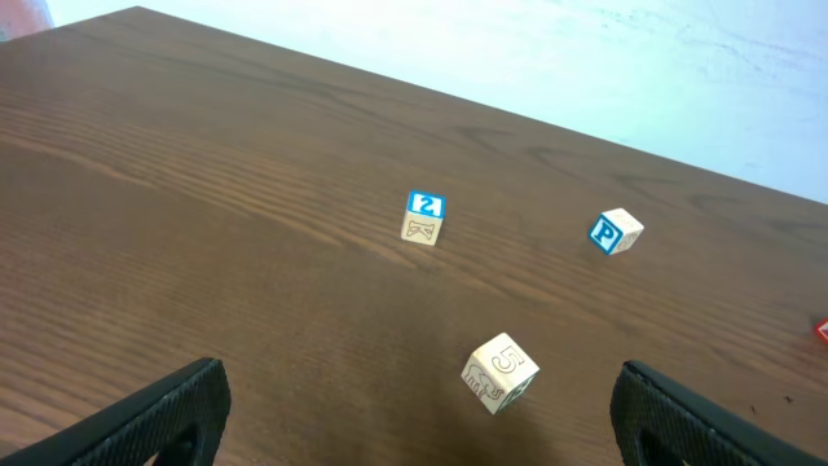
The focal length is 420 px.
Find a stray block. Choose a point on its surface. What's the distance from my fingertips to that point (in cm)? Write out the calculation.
Where the fingertips would meet: at (413, 382), depth ≈ 9.5 cm
Stray block: at (423, 218), depth ≈ 32.9 cm
Forward = object depth − fingertip depth = 32.9 − 9.5 = 23.4 cm
Right of the fingertips ≈ 0.6 cm
Down from the fingertips ≈ -4.6 cm
Total distance = √(forward² + right² + down²) = √(23.4² + 0.6² + (-4.6)²) = 23.9 cm
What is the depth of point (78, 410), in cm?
20.6
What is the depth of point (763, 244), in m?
0.46
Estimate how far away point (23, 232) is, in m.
0.28
